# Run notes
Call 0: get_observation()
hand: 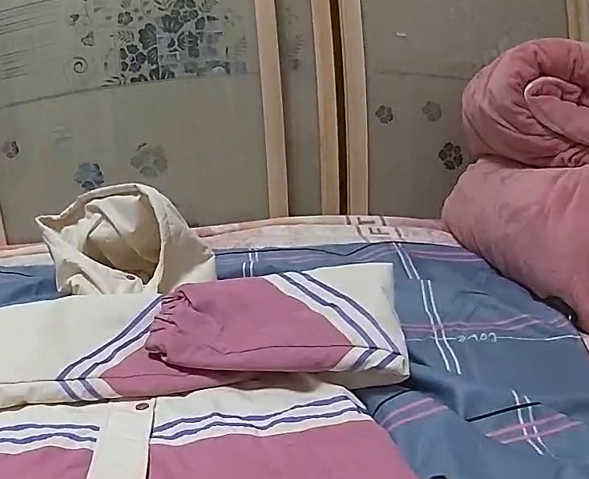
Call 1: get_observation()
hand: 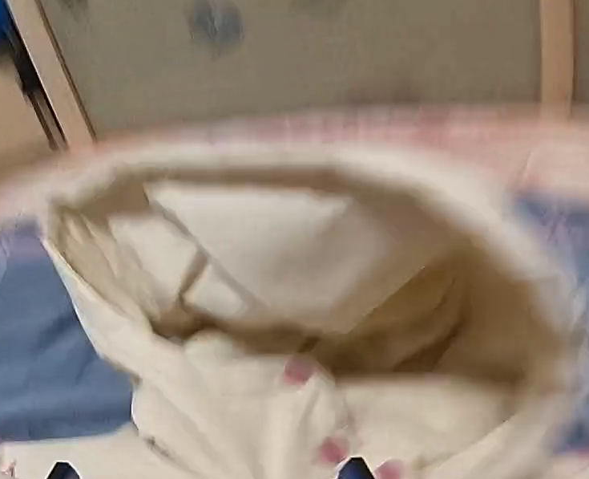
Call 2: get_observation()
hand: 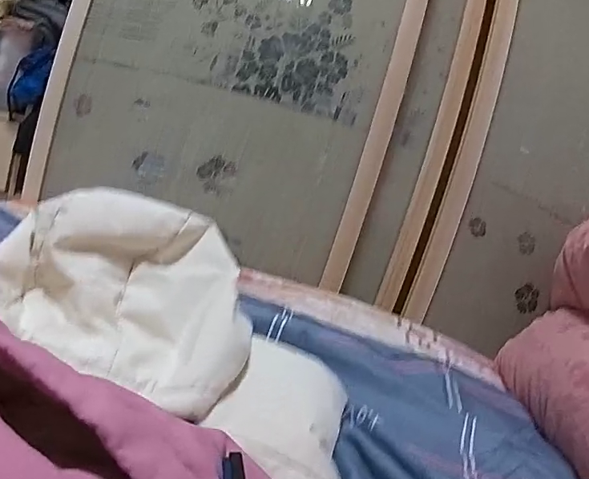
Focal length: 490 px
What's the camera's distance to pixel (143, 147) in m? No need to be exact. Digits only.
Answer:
1.1
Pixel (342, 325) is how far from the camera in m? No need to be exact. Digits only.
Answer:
0.9
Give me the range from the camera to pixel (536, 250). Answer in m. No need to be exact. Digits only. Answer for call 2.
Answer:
1.2
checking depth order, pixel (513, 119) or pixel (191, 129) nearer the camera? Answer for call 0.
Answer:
pixel (513, 119)
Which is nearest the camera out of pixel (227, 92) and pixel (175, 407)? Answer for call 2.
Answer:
pixel (175, 407)
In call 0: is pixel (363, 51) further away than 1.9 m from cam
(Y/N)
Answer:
N
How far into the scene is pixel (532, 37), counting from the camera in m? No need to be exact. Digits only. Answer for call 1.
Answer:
0.6
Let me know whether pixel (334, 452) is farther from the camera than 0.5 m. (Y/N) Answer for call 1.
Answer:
N
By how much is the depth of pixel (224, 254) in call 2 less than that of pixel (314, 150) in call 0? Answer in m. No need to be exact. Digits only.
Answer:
0.9
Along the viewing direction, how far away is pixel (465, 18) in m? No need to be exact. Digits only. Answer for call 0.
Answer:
1.3
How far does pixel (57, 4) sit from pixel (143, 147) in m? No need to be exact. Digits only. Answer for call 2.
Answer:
0.5
